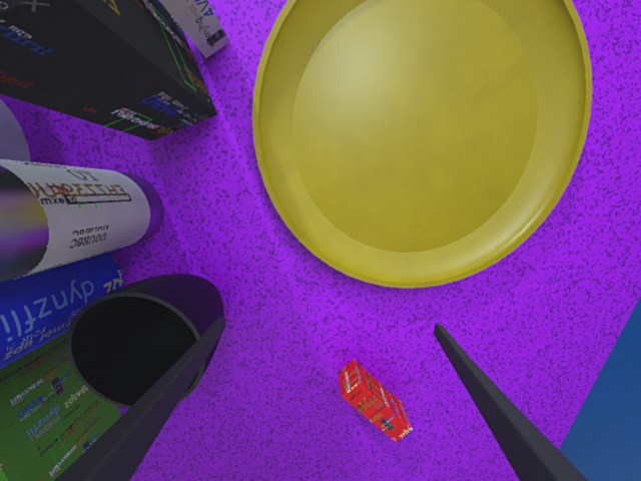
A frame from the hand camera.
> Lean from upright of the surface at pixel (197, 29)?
0°
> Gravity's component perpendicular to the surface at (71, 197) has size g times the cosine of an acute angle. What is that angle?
90°
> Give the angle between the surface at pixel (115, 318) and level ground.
81°
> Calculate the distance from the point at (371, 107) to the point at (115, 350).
0.222 meters
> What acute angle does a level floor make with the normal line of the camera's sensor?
78°
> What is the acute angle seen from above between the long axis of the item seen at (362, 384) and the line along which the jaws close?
45°
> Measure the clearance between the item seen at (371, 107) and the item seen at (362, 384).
0.072 meters
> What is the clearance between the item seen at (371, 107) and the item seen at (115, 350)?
0.066 meters
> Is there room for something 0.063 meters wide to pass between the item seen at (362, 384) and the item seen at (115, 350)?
Yes
